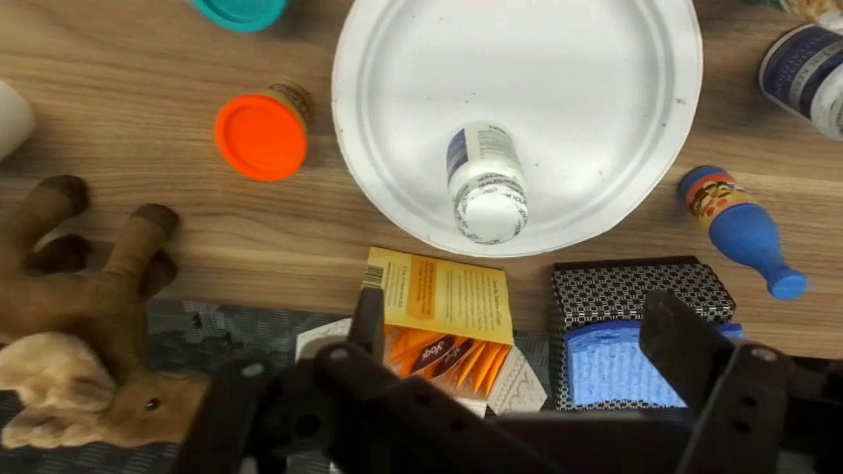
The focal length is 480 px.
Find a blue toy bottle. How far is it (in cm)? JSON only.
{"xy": [744, 226], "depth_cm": 27.7}
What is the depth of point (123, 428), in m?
0.278
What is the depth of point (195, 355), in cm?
61.6
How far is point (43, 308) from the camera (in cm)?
29.2
